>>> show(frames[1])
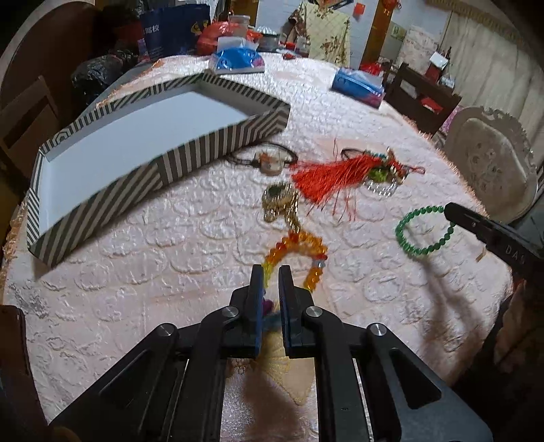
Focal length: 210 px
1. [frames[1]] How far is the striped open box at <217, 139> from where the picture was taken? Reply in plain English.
It's about 7.4 in away.
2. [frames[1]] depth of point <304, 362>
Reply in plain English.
Approximately 4.4 in.
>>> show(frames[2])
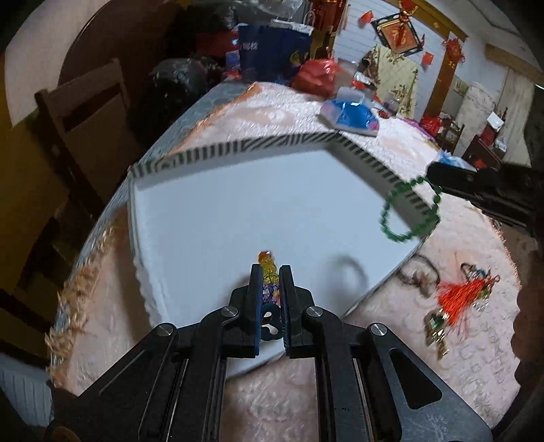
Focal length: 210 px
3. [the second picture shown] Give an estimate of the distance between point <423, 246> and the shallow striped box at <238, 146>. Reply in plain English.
About 11.1 in apart.
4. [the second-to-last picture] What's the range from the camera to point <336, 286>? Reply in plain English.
It's about 5.8 in away.
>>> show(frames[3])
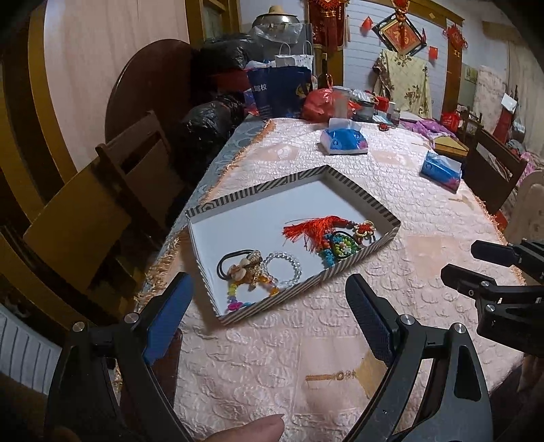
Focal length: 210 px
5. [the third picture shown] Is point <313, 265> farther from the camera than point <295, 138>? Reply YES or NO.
NO
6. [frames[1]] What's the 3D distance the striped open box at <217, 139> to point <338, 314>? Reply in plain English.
The distance is about 7.3 in.
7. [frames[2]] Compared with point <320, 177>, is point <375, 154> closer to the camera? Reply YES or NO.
NO
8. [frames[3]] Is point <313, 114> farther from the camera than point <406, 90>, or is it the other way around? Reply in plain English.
Point <406, 90>, by depth.
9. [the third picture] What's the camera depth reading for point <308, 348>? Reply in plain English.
Estimated at 8.7 in.
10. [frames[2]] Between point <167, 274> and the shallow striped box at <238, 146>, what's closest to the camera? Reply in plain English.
That would be point <167, 274>.
